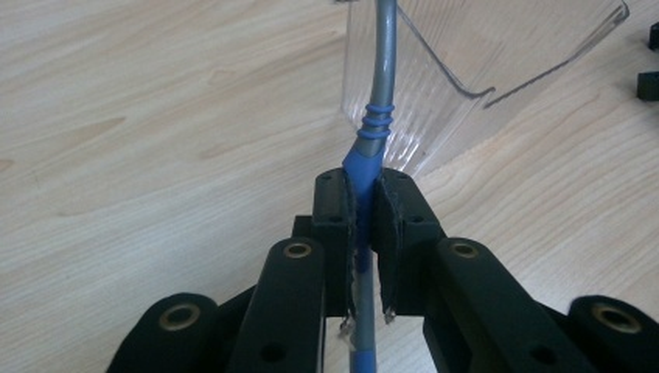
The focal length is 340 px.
What's the camera's distance to the spot at pixel (488, 238) in cm?

Around 22.3 cm.

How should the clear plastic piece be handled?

Gently, without bending or squeezing it.

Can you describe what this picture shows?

A black gripper is holding a slim blue and grey object upright over a light wood-grain surface, with a clear plastic piece behind it.

What's the depth of the point at pixel (372, 143) in this frame in cm?

10.1 cm from the camera.

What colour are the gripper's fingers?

The gripper's fingers are black.

If you measured straight from the spot at pixel (10, 167) to the point at pixel (372, 143) with a ruler, what would you get in cm?

~24.5 cm

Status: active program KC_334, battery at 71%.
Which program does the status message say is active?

KC_334

